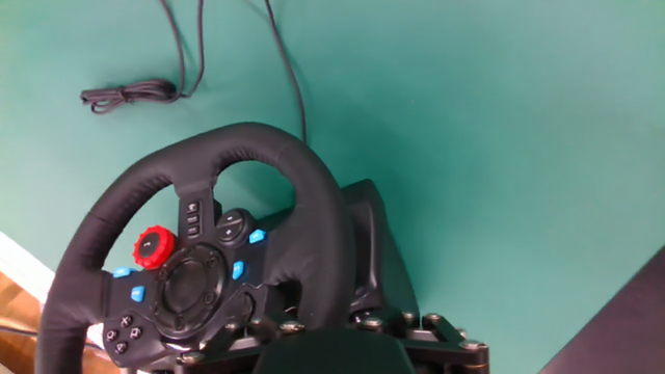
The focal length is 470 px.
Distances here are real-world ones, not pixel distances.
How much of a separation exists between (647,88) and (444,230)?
0.694 ft

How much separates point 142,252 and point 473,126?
31.0 centimetres

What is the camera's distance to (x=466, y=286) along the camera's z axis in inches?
18.92

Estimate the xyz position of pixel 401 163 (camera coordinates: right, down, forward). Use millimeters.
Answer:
(64, -29, 459)

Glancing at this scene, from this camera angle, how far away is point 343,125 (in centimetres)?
46.1

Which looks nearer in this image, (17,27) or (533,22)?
(533,22)

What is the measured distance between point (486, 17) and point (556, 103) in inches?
3.81

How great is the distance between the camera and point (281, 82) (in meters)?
0.46

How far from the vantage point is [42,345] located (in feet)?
1.25

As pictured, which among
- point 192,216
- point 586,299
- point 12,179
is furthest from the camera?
point 12,179

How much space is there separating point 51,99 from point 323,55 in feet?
1.03

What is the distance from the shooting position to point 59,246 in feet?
1.91

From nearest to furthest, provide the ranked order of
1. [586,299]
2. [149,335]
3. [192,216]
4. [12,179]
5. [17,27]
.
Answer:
[149,335] < [192,216] < [586,299] < [17,27] < [12,179]

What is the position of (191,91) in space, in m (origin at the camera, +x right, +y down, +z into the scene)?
(-0.149, -0.105, 0.484)

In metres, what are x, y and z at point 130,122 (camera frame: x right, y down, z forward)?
(-0.222, -0.077, 0.508)

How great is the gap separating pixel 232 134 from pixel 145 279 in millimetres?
139

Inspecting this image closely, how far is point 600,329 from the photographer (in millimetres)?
461

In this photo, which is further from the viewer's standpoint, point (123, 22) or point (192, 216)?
point (123, 22)

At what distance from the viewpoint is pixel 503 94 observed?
1.379 feet

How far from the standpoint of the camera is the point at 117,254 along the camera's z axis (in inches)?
22.20

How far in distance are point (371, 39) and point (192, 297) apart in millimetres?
271

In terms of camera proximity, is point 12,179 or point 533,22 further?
point 12,179

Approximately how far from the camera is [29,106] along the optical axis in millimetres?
530
